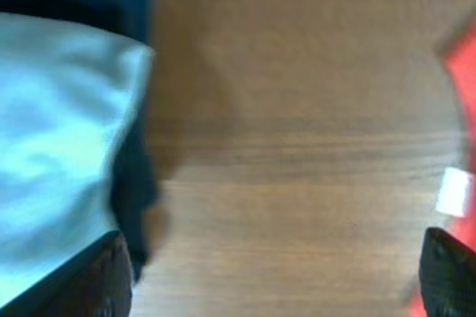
1. Would the fingertips overshoot the level of the small pale tag were the gripper moved 400 millimeters forward along its axis?
Yes.
2. which way should the gripper go, right or left, to give the small pale tag more room?
Left.
